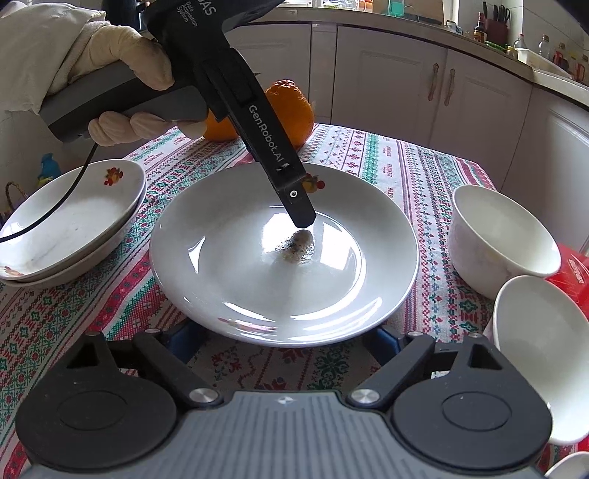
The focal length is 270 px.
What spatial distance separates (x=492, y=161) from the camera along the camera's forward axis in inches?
31.33

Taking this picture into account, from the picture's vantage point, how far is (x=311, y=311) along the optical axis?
0.15 meters

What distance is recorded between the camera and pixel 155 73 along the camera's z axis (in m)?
0.12

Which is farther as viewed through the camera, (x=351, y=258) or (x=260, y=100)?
(x=351, y=258)

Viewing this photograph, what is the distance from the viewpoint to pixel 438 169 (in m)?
0.34

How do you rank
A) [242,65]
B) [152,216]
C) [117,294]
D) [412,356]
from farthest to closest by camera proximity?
[152,216] → [117,294] → [242,65] → [412,356]

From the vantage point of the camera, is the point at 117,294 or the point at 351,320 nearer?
the point at 351,320

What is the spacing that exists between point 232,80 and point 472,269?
192 millimetres

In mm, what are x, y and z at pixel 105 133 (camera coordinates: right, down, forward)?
(-123, -81, 144)

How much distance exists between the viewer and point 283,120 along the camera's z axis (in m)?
0.32

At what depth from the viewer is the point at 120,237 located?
18.1 cm

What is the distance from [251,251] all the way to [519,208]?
241 millimetres

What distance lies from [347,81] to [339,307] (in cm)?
91.2

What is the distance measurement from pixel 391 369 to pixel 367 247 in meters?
0.13

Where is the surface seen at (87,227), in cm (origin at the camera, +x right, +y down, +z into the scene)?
(-19.7, -2.5, 21.9)

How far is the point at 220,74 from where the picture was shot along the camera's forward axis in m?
0.12

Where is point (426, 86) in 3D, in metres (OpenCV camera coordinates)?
(0.480, -0.567, 0.715)

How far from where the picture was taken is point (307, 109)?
320mm

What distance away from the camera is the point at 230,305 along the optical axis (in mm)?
149

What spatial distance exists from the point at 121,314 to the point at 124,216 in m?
0.07

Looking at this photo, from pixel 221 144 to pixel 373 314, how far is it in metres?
0.33

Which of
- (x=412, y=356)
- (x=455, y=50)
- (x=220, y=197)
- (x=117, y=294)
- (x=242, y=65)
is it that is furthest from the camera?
(x=455, y=50)

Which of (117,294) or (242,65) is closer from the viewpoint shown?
(242,65)
